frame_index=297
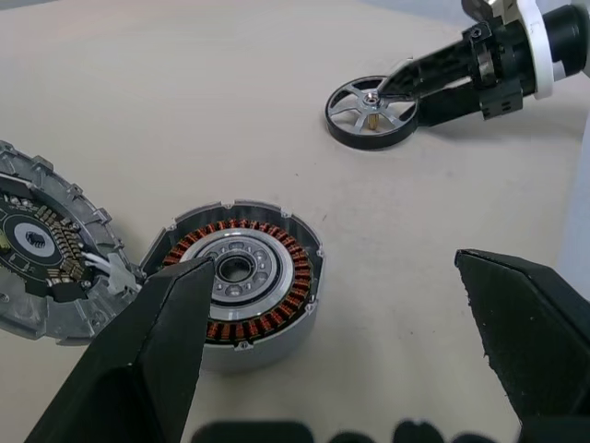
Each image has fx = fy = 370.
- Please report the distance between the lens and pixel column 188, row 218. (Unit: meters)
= 0.192
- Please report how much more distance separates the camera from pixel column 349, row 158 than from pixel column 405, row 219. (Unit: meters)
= 0.044
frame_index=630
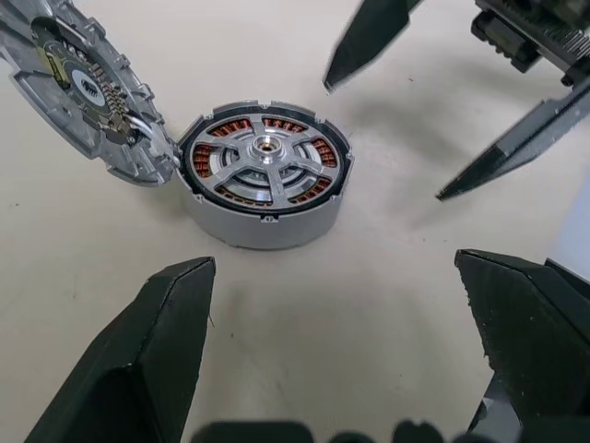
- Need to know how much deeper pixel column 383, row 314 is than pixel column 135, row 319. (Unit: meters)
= 0.098
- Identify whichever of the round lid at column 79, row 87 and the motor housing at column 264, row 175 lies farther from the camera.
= motor housing
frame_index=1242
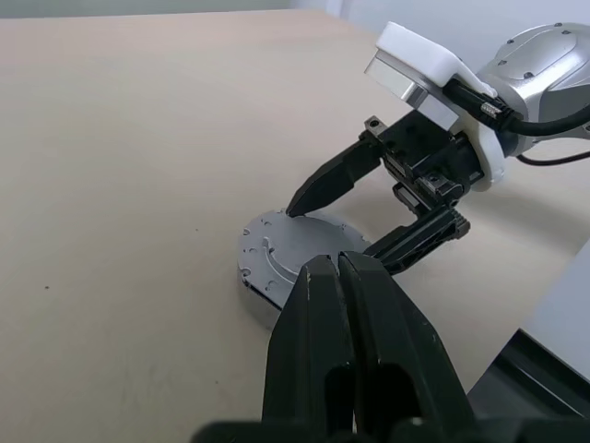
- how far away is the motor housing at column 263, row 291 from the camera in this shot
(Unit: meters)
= 0.201
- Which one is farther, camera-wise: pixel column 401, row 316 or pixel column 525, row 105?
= pixel column 525, row 105
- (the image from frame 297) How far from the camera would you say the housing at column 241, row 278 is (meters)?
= 0.177
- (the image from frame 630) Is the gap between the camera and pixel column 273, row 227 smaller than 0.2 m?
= Yep
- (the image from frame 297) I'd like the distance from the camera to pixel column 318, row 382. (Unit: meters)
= 0.165
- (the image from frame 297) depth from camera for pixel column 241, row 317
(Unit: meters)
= 0.156
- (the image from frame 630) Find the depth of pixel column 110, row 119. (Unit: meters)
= 0.137
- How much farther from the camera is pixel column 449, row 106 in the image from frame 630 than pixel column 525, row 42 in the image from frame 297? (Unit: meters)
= 0.044
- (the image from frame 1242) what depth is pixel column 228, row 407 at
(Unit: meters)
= 0.188
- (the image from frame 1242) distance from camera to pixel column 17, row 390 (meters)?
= 0.178
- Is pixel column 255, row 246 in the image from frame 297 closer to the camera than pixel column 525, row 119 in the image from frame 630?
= Nope
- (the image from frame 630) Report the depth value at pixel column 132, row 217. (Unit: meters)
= 0.180
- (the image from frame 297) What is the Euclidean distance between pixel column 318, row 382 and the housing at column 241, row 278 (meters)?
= 0.060
